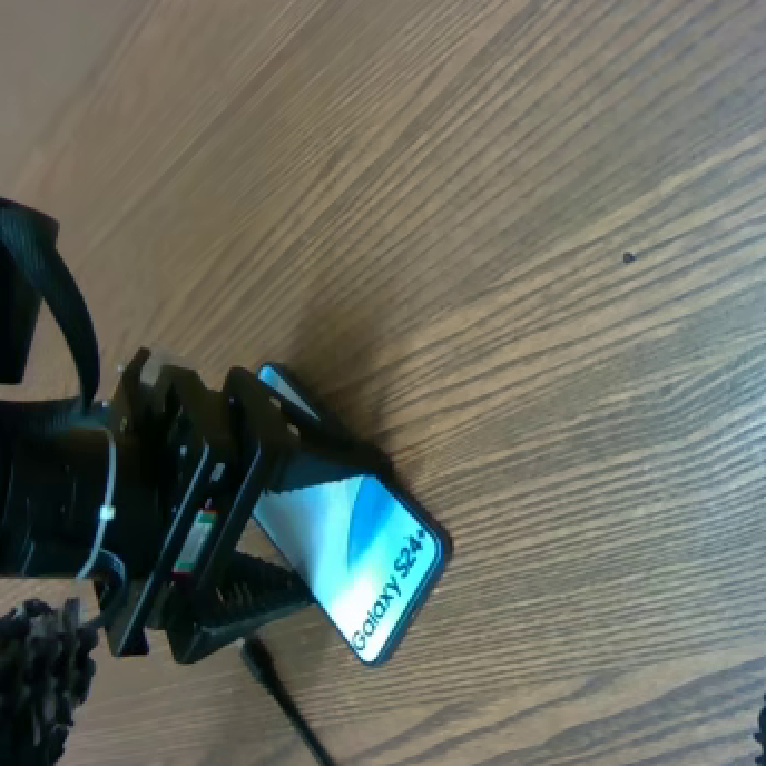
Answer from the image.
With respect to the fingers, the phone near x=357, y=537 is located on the left.
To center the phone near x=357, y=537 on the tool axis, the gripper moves 0.038 m left and 0.135 m down.
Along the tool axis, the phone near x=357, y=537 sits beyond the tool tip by 0.205 m.
